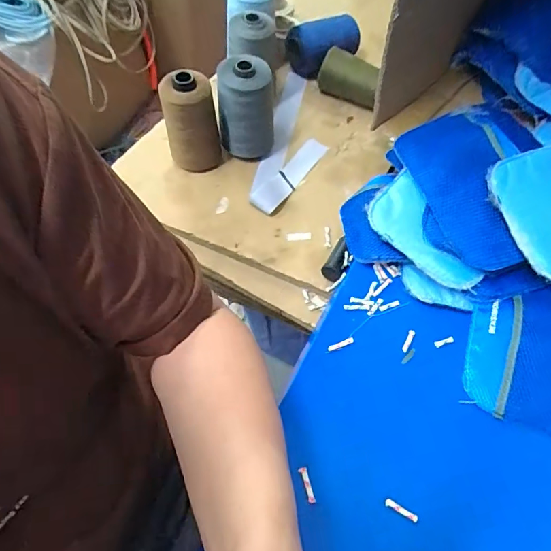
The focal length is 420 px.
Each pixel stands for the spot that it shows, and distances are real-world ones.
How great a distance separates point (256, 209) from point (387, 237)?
0.17 metres

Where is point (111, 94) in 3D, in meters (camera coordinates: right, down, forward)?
(-0.538, -0.593, 1.443)

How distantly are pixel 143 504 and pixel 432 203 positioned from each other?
414mm

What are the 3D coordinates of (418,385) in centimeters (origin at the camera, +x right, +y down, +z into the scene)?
(14.2, 11.0, 40.5)

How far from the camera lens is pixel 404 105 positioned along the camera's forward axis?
0.58 meters

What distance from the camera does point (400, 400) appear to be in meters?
0.40

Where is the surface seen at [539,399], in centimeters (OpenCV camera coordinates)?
(25.8, 12.2, 39.0)

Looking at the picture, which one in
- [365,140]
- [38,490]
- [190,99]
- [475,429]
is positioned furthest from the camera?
[365,140]

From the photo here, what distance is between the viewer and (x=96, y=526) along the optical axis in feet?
1.08

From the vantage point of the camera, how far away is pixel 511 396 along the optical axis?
390 millimetres

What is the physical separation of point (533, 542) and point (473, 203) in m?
0.33

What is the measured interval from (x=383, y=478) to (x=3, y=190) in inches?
14.29

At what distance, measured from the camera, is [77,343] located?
0.27 metres

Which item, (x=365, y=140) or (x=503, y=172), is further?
(x=365, y=140)

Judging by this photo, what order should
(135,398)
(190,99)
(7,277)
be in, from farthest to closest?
(190,99) → (135,398) → (7,277)

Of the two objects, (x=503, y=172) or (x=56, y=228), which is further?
(x=503, y=172)

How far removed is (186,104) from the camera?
48.3 cm

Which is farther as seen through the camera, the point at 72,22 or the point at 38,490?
the point at 72,22

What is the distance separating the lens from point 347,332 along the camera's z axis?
1.407ft

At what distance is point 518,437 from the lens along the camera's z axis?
0.38 m

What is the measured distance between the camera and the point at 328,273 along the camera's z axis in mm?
477

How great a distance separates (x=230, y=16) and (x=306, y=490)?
58.3 centimetres

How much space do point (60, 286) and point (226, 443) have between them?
0.13 metres
